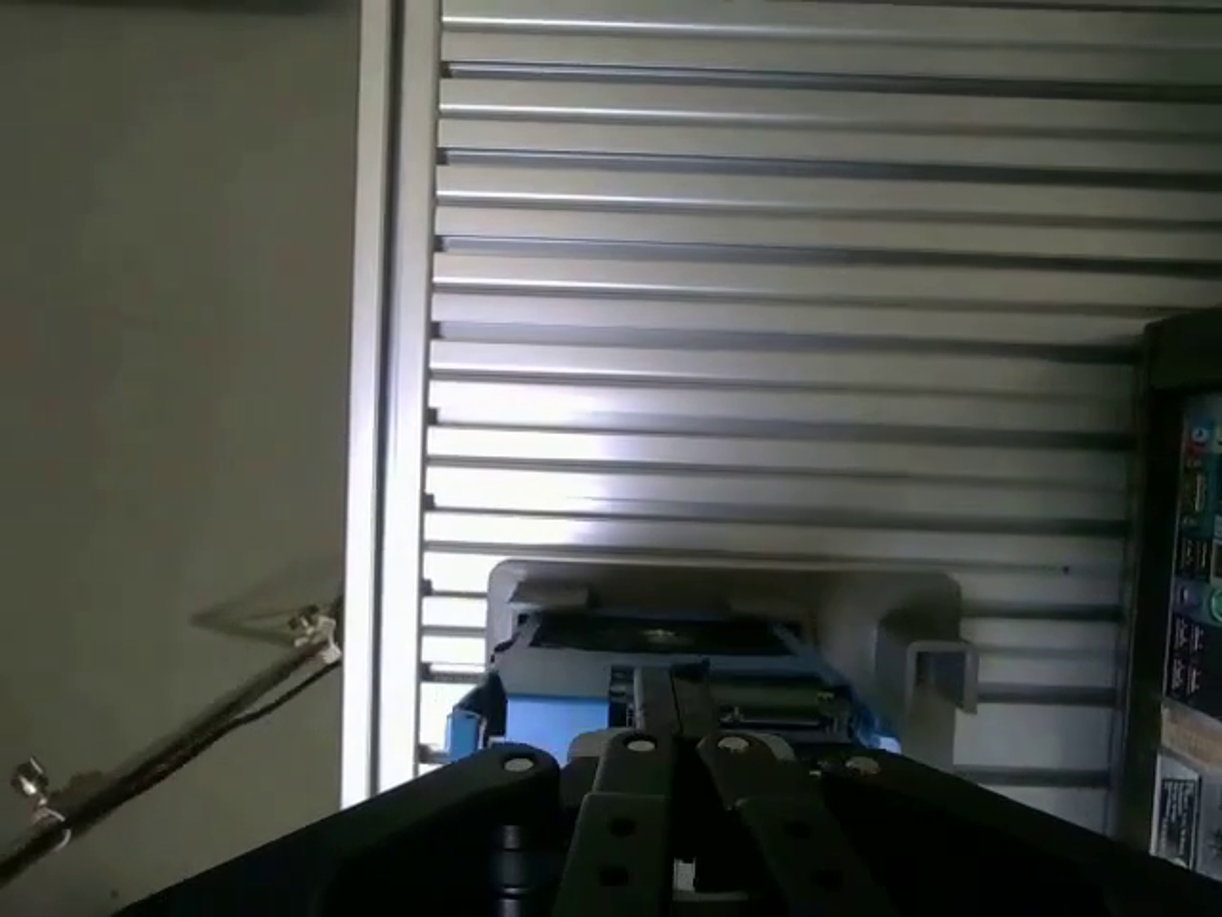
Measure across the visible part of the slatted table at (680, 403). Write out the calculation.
True size ≈ 32.6 cm
Edges: (429, 398), (1132, 414)
Size in pixels = sqrt((1132 - 429)^2 + (414 - 398)^2) = 703 px
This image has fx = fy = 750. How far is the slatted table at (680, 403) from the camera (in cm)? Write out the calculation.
Depth = focal length * true size / size in pixels = 750 * 32.6 / 703 = 34.8 cm
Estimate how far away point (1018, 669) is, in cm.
34.8
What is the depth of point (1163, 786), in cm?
32.9
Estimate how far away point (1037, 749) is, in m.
0.349
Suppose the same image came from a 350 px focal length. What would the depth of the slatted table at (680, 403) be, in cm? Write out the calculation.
Depth = focal length * true size / size in pixels = 350 * 32.6 / 703 = 16.2 cm
